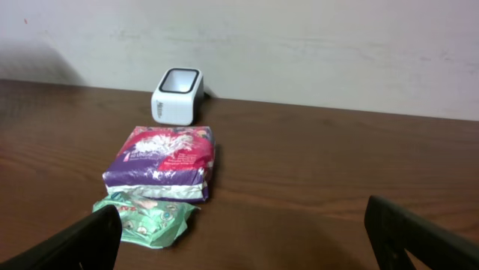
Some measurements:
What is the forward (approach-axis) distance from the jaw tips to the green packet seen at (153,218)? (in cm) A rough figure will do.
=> 12
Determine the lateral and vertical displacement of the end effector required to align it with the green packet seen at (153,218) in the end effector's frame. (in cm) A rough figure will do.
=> 9 left, 11 down
